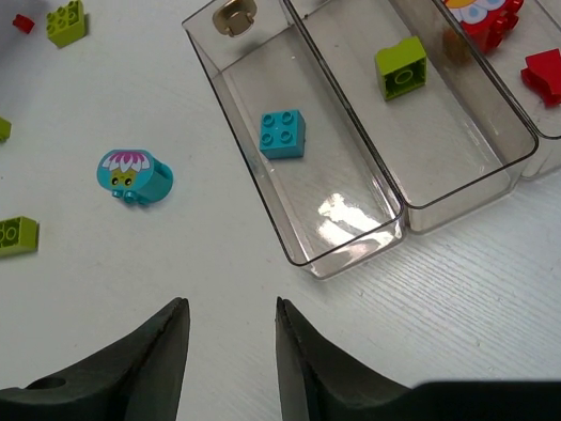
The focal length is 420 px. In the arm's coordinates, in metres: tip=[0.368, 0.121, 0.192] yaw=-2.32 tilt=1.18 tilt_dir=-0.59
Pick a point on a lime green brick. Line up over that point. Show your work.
Lime green brick: at (402, 63)
Where the gripper would land: (327, 343)
Offset right in the image ≈ 0.070 m
Offset up in the image ≈ 0.189 m
Image right, in the arm's axes = (cos(yaw), sin(yaw)) = (cos(-2.32), sin(-2.32)) = (-0.681, -0.732)
Image up, in the arm's axes = (-sin(yaw), cos(yaw)) = (0.732, -0.681)
Move = offset right · image right + offset up · image up = 0.070 · (-0.681, -0.732) + 0.189 · (0.732, -0.681) = (0.091, -0.180) m
Goal = tip + move = (0.368, 0.121) + (0.091, -0.180) = (0.459, -0.059) m
Length of the move = √(0.091² + (-0.180)²) = 0.202 m
Lined up before moving (within 0.02 m)? 0.202 ≥ 0.02, so no
